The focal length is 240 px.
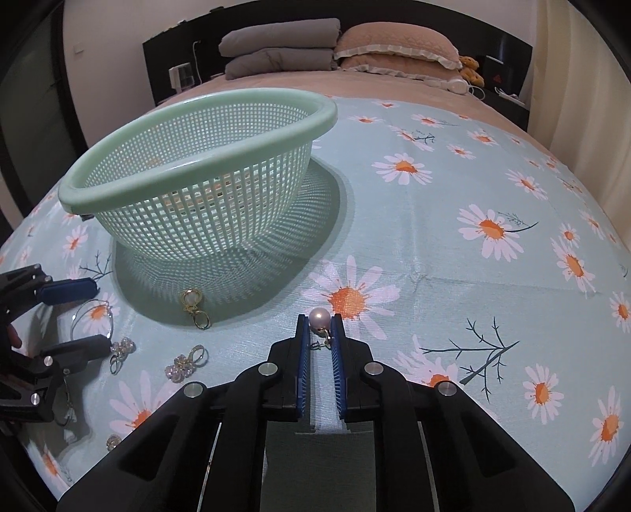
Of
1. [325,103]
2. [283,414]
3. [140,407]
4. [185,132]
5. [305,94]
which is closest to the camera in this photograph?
[283,414]

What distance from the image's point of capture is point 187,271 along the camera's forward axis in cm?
14.6

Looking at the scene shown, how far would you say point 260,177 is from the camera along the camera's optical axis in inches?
4.12

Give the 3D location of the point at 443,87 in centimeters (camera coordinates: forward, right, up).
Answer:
(70.5, 53.6, 72.8)

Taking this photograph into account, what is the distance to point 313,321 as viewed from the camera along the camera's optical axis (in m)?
0.12

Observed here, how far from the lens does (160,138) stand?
18.8 centimetres

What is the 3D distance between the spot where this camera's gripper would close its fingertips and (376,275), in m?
0.05

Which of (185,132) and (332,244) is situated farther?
(185,132)

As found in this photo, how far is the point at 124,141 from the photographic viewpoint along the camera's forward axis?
0.15 m

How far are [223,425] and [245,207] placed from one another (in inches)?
3.78

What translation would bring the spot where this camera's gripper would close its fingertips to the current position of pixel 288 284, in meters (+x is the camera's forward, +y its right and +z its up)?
(0.010, -0.016, 0.024)

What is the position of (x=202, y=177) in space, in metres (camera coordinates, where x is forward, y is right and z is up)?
(0.077, -0.040, 0.031)

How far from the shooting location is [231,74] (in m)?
0.96

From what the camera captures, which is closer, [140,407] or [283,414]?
[283,414]

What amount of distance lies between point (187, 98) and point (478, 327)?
3.568 ft

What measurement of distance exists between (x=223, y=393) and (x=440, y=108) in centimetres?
61.3

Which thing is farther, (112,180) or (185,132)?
(185,132)

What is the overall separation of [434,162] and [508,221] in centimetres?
10.2

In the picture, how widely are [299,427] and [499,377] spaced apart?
10.9 cm

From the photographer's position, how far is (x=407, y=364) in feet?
0.35

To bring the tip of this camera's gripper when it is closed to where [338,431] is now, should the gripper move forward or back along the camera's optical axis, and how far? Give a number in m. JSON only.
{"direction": "back", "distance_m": 0.042}

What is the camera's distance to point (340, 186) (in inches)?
7.55

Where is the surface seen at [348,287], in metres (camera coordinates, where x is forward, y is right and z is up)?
(0.137, 0.019, -0.014)

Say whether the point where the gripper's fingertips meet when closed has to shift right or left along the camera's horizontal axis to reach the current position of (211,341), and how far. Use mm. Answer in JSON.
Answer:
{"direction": "left", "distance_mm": 57}

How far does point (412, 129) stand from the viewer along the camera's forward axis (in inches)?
11.47

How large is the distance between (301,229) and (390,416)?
128 millimetres

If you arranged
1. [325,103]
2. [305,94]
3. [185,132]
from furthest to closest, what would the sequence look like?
[185,132] > [305,94] > [325,103]
